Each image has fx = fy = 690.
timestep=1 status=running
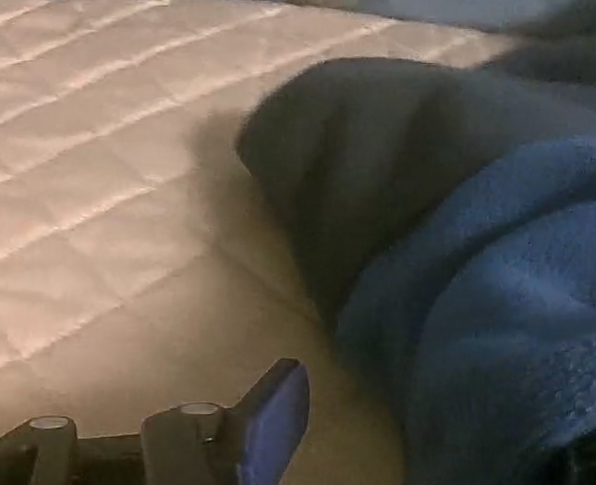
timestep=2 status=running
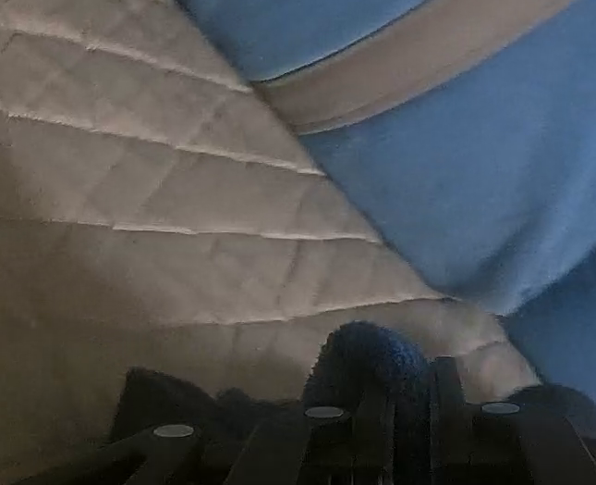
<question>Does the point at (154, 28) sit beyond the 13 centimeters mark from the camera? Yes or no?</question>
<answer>Yes</answer>
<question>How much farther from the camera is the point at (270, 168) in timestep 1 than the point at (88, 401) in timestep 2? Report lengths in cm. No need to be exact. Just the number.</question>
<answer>4</answer>
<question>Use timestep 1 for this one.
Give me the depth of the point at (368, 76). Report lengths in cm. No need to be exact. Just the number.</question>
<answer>23</answer>
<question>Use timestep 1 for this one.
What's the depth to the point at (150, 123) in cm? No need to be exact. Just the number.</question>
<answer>30</answer>
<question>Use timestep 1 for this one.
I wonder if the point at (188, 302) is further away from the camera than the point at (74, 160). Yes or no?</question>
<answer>No</answer>
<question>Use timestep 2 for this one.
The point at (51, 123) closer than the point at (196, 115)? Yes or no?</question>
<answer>Yes</answer>
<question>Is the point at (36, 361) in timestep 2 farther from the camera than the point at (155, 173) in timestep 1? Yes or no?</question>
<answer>No</answer>
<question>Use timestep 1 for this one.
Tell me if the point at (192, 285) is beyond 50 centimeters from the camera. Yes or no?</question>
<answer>No</answer>
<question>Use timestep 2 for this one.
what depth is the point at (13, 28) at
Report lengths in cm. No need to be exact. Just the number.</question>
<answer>25</answer>
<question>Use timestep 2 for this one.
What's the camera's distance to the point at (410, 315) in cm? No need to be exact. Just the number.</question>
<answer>39</answer>
